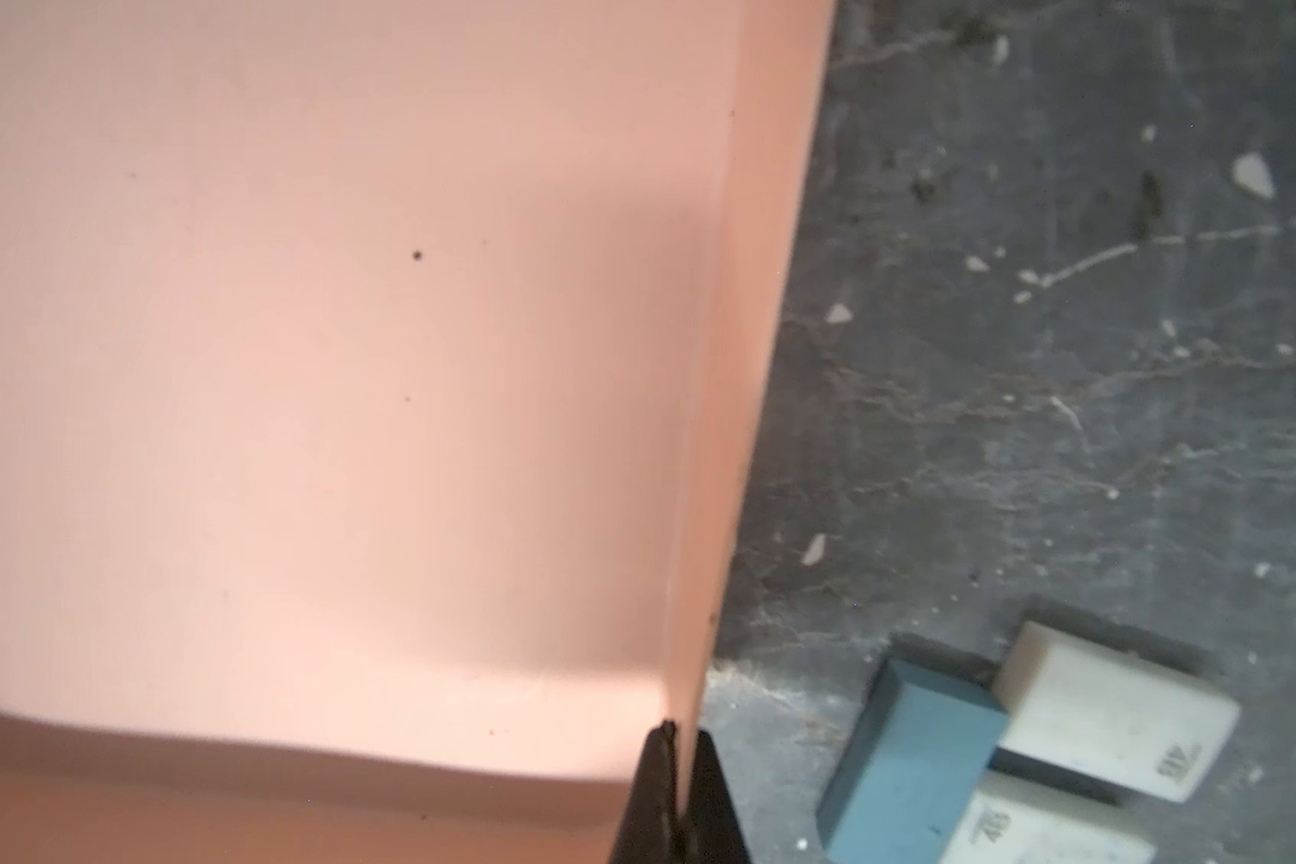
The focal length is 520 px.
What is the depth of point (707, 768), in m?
0.081
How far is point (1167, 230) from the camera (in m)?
0.097
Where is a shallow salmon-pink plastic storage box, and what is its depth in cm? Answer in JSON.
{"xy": [381, 256], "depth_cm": 9.4}
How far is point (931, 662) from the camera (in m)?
0.116
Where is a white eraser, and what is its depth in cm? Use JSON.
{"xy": [1121, 719], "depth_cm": 11.0}
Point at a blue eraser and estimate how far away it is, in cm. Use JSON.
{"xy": [922, 741], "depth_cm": 11.0}
